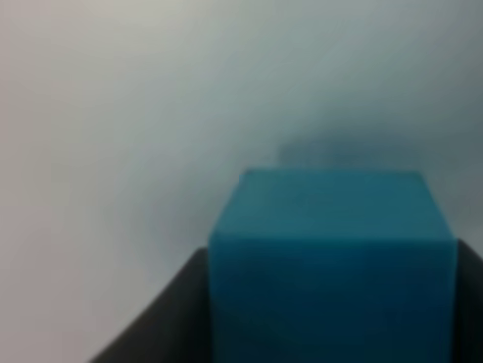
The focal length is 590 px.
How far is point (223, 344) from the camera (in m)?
0.108
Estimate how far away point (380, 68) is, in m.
0.142
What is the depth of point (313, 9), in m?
0.138
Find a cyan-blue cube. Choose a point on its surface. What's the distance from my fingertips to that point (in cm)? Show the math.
Where the fingertips would meet: pixel (322, 282), depth ~ 12.0 cm
Cyan-blue cube: pixel (333, 265), depth ~ 10.4 cm
Ahead = object depth - fingertip depth = 10.4 - 12.0 = -1.6 cm
Right of the fingertips ~ 0.1 cm
Down from the fingertips ~ -0.7 cm
Distance = sqrt(ahead**2 + right**2 + down**2) = sqrt((-1.6)**2 + 0.1**2 + (-0.7)**2) = 1.7 cm
